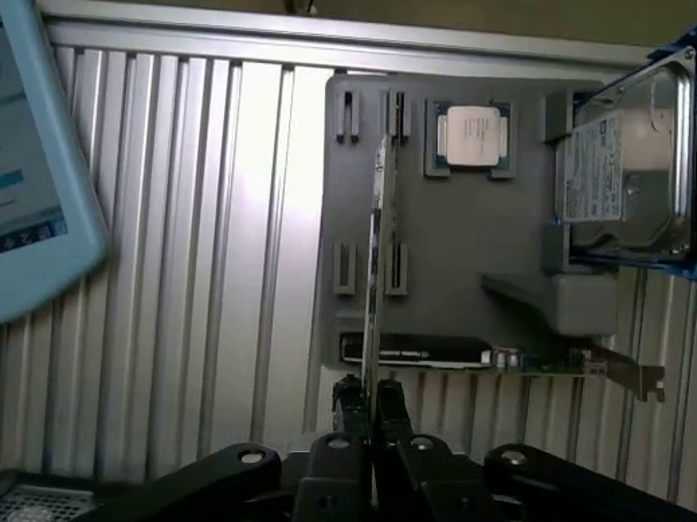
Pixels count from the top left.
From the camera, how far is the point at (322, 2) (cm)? 122.1
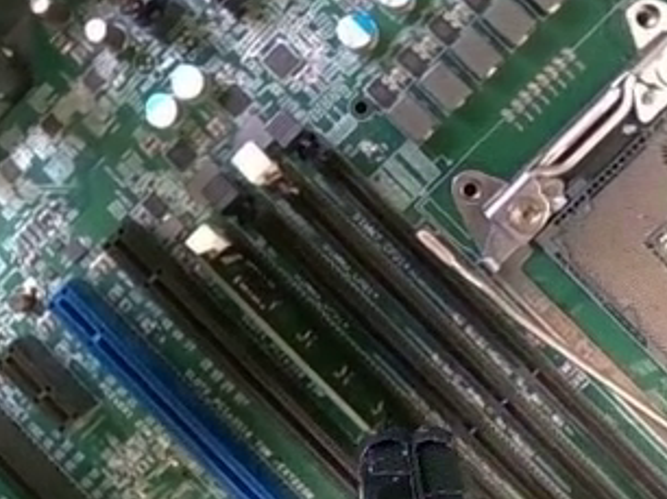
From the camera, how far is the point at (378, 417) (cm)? 20.8
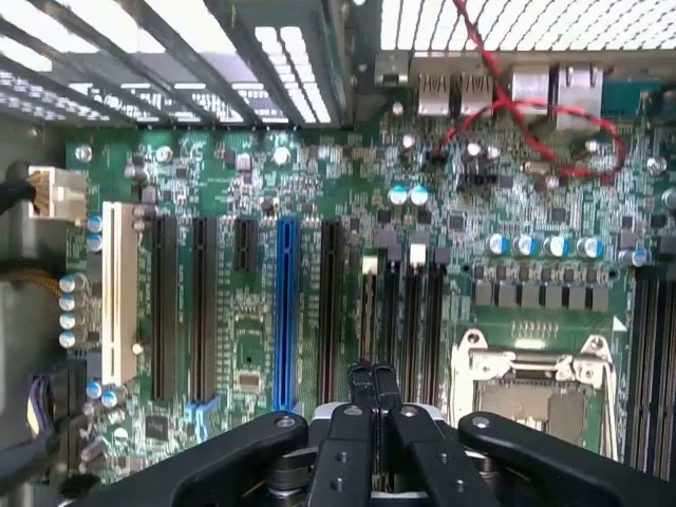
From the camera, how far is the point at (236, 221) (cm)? 19.1
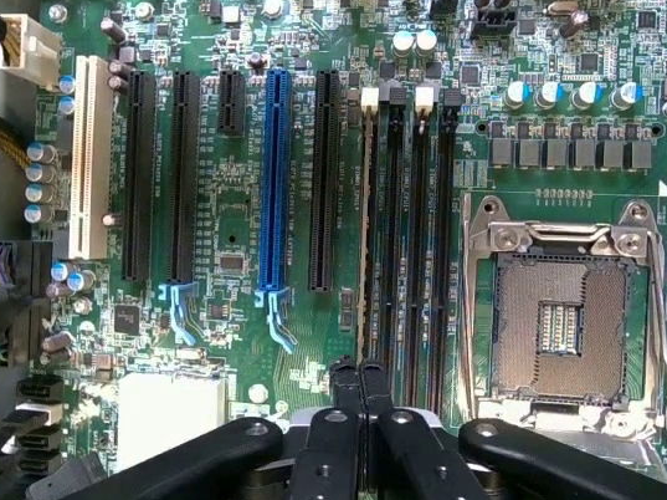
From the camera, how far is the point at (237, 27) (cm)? 20.8
